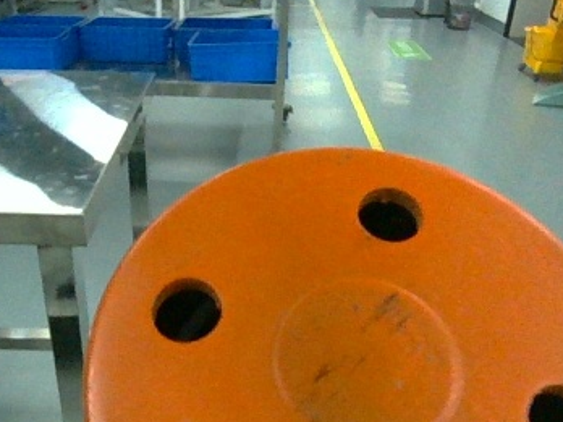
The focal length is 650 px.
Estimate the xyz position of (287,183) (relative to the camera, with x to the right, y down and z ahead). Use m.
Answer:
(0.001, -0.003, 0.083)

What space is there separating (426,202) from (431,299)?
12mm

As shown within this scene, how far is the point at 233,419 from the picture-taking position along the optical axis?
7.3 cm

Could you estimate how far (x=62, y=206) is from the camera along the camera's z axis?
674 mm

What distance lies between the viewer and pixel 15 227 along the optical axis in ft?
2.15

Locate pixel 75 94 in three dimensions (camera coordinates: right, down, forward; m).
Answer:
(-0.341, -0.192, 1.070)

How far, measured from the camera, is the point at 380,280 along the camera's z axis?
0.269ft

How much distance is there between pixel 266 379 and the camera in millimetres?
76

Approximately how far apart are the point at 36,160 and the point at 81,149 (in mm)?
65

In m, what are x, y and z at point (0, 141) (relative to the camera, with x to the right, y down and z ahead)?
(-0.375, -0.094, 0.852)

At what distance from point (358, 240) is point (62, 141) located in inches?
33.09

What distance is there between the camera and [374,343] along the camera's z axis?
7.8 cm

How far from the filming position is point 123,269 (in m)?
0.08

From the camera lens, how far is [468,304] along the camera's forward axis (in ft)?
0.27

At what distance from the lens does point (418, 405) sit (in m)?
0.08

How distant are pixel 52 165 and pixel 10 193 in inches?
3.48
